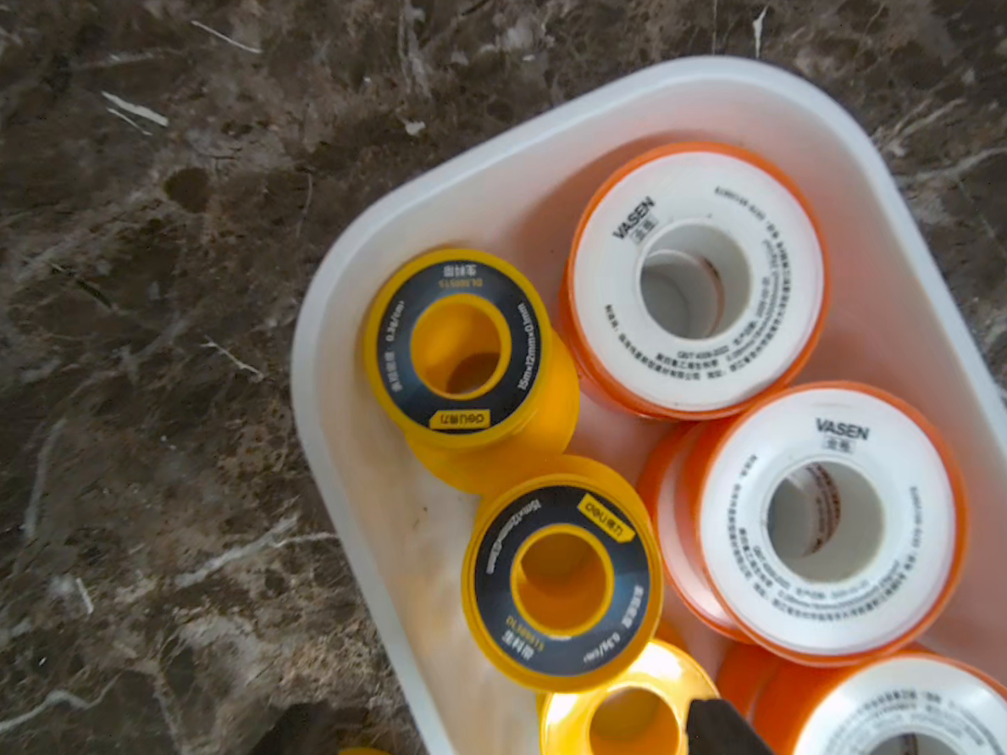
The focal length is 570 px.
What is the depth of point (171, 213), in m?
0.210
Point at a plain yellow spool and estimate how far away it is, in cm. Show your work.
Pixel: (464, 354)
Opposite edges: (386, 412), (549, 321)
Span in the image = sqrt((549 - 386)^2 + (412 - 321)^2) = 187 px
Actual span ≈ 5.3 cm
Distance from the camera = focal length * actual span / span in the image = 570 * 5.3 / 187 = 16.2 cm
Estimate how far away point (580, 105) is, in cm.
14.6
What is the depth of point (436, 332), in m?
0.168
